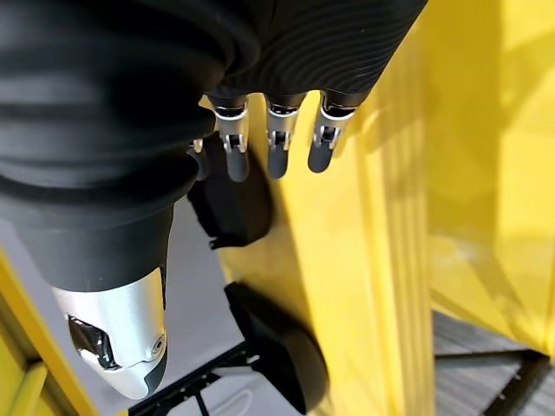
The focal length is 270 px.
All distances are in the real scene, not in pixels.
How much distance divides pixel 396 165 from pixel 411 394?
0.640 feet

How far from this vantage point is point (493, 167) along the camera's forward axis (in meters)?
0.421

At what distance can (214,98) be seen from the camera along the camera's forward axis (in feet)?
0.410

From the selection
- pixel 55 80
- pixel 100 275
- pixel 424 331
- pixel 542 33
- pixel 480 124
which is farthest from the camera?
pixel 480 124

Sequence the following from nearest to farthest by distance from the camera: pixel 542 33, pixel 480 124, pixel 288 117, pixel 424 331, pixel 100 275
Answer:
pixel 100 275 < pixel 288 117 < pixel 424 331 < pixel 542 33 < pixel 480 124

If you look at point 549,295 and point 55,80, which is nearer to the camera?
point 55,80

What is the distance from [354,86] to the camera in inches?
3.59

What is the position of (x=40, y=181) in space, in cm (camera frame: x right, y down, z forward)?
(-3.9, -0.7, 4.8)

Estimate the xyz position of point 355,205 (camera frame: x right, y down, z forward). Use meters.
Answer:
(0.062, -0.011, 0.188)

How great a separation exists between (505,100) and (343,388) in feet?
1.458

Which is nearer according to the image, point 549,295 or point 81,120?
point 81,120

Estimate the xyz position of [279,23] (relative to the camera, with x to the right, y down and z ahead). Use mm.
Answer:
(3, -45, 62)

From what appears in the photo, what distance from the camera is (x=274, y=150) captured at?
155 mm

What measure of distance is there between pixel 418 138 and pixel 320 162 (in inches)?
2.86

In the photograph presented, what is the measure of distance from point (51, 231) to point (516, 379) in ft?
2.202

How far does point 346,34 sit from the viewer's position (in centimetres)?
6.8

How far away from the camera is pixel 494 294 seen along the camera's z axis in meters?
0.495

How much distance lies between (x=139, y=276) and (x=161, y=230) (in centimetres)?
1.3

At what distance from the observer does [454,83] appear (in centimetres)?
42.2

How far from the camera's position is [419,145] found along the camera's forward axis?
17.3 cm

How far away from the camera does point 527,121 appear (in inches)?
14.46

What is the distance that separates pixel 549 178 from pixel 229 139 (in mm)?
463
